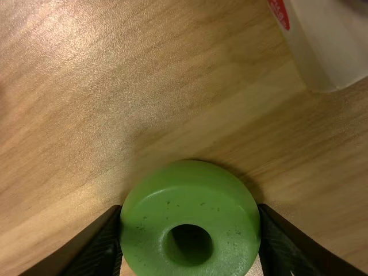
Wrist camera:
Measured from the camera, the table @ 115,115 is 3.4 inches away.
In this image, the depth of the spot at 238,28 is roughly 3.0 inches.
The depth at the spot at 313,236 is 3.9 inches.
The z-distance from the camera to the spot at 21,210 is 3.9 inches.
